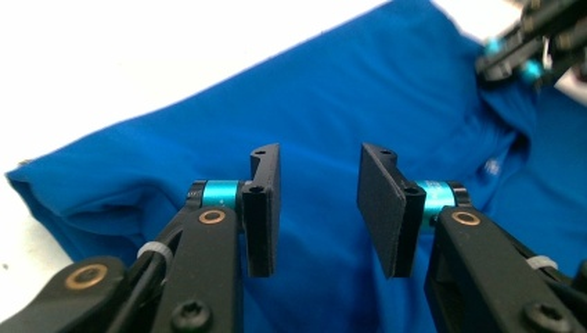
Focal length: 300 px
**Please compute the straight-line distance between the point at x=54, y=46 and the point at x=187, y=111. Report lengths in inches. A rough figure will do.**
4 in

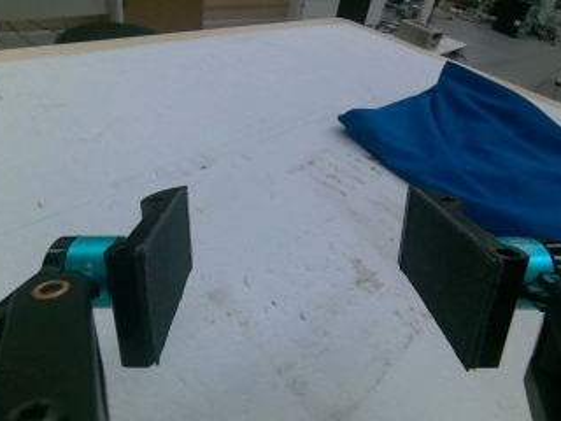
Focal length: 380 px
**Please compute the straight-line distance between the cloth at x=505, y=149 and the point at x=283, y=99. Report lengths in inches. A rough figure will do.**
8 in

